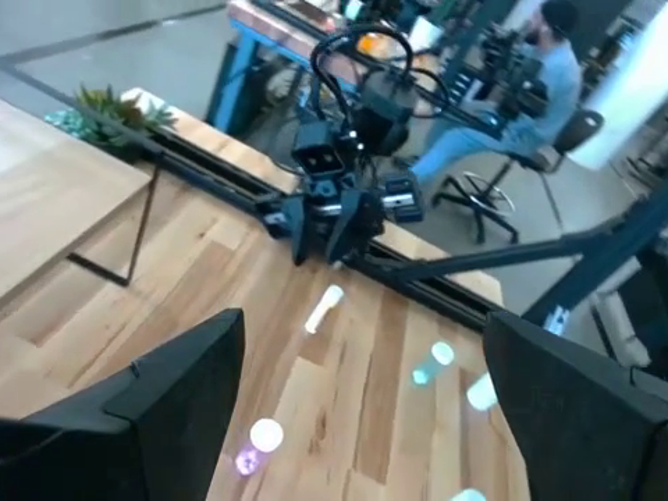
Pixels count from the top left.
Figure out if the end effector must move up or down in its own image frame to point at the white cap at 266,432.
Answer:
down
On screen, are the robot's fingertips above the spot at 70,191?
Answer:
no
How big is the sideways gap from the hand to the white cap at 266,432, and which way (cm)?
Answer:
left by 7 cm
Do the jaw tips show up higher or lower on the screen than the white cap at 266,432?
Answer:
higher
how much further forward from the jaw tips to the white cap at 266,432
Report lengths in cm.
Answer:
approximately 21 cm
